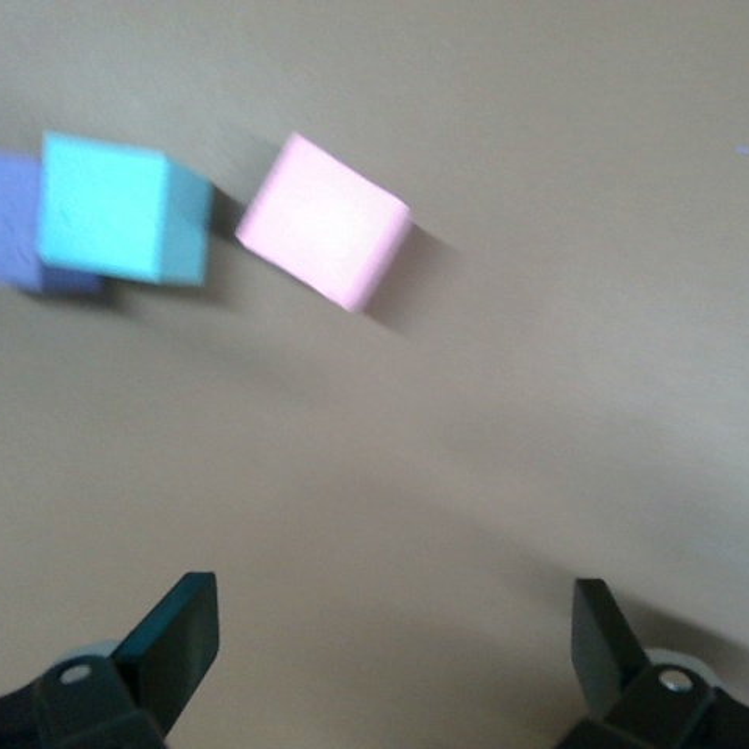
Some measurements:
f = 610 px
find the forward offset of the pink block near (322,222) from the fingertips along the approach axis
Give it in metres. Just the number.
0.145
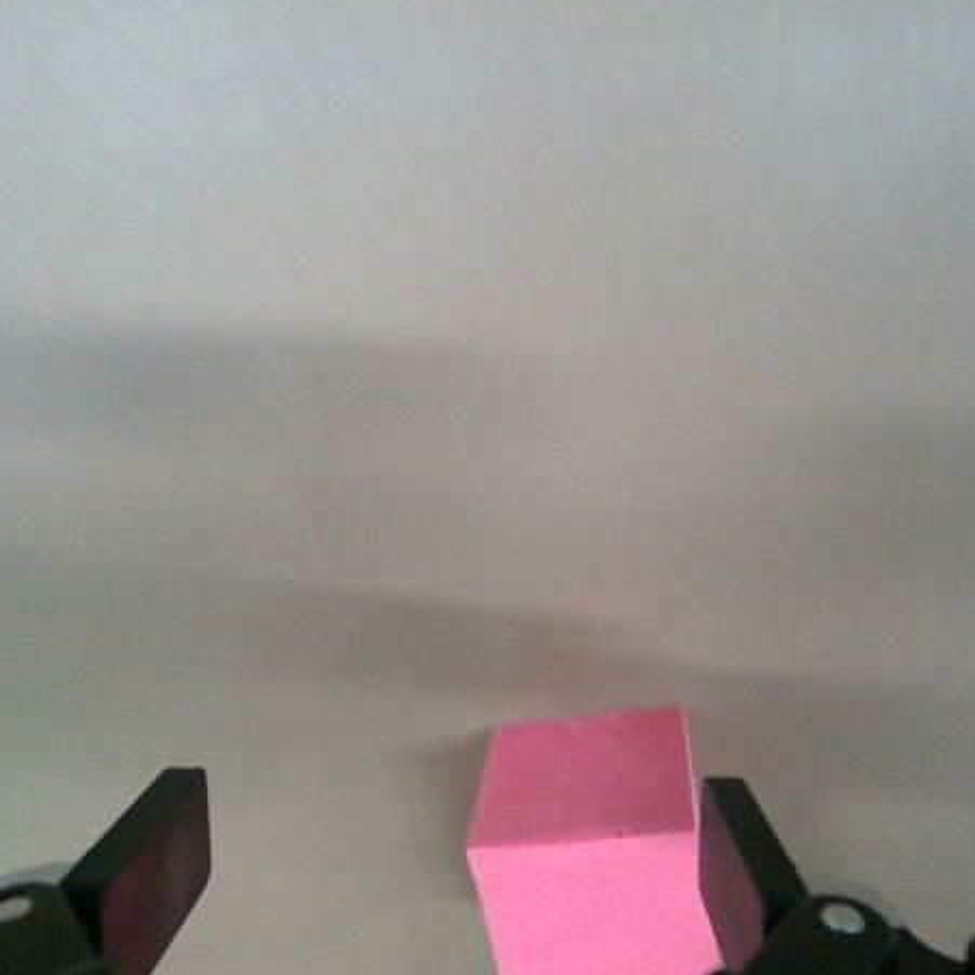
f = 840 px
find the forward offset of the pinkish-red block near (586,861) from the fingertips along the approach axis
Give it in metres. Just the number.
0.042
